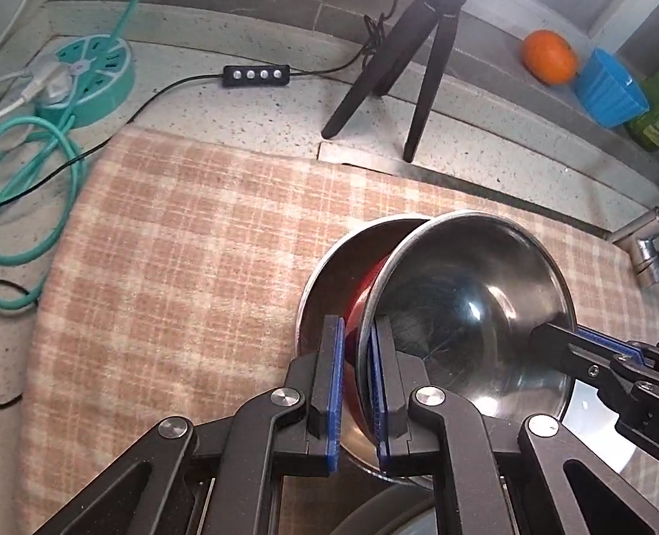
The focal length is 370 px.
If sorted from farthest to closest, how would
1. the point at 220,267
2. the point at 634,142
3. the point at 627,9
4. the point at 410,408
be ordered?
1. the point at 634,142
2. the point at 627,9
3. the point at 220,267
4. the point at 410,408

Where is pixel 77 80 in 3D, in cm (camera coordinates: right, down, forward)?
(-24.8, -16.9, 25.5)

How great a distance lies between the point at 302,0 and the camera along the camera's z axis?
292 millimetres

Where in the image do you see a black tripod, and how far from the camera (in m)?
(429, 85), 0.272 m

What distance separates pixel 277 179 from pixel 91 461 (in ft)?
0.795

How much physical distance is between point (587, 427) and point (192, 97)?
47.4cm

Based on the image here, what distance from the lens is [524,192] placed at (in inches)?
15.32

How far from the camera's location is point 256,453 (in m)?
0.065

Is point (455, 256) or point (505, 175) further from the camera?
point (505, 175)

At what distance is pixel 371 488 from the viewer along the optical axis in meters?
0.209

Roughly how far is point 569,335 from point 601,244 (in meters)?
0.306

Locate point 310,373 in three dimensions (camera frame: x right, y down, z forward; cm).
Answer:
(-0.5, 2.8, 9.6)

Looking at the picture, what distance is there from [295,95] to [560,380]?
0.343m

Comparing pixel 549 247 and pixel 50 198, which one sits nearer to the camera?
pixel 50 198

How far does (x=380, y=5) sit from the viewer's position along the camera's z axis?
31.8 cm

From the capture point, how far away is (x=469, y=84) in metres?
0.359

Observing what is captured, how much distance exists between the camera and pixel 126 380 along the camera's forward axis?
0.194 m

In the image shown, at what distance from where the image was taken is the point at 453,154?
378mm

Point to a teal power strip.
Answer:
(85, 74)
